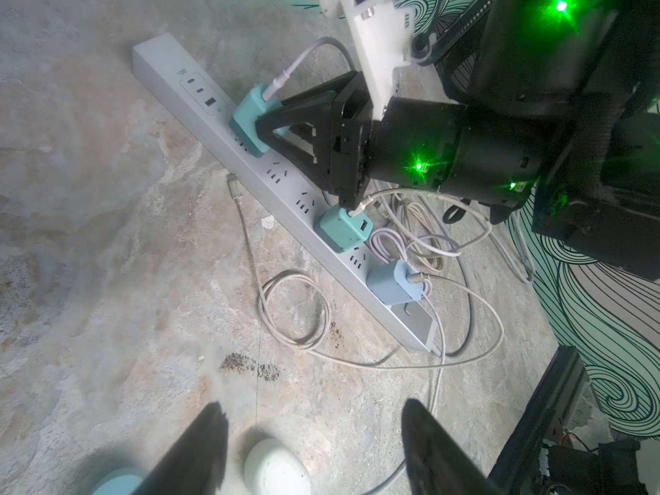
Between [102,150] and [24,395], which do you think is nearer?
[24,395]

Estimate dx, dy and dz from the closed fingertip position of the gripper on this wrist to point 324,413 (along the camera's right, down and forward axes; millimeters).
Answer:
(0, 106, 185)

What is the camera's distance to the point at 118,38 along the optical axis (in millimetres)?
267

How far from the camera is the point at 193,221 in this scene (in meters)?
0.259

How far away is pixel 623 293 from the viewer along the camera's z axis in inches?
22.86

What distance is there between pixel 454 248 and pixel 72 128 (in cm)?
51.1

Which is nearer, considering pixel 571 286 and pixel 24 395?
pixel 24 395

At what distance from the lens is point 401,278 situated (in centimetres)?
28.9

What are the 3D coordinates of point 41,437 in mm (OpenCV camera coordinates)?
(-187, 115, 165)

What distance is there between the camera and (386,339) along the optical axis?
0.352m

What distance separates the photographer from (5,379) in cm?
16.3

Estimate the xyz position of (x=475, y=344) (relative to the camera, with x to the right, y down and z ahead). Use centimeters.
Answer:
(22.9, 14.4, 45.2)

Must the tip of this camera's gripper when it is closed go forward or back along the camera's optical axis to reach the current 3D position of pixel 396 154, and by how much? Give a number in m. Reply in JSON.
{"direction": "forward", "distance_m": 0.104}

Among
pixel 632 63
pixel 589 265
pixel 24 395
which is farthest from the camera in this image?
pixel 589 265

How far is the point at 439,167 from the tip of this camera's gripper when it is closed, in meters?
0.163

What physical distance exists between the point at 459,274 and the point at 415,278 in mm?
235

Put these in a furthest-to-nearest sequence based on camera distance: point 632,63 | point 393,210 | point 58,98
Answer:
point 393,210, point 58,98, point 632,63

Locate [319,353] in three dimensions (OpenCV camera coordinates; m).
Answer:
(-0.012, 0.103, 0.286)

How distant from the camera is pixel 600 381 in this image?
63.8cm

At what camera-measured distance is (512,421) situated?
0.450 metres

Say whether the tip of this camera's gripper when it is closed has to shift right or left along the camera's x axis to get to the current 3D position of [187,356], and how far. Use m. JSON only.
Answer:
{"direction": "left", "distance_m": 0.114}

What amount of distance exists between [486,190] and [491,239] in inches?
17.60

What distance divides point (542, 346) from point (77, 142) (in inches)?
30.23

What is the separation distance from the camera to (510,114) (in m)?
0.163

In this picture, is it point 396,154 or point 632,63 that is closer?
point 632,63

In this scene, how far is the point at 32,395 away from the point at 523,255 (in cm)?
74.4

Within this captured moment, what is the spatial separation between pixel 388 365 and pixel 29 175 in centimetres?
38.2
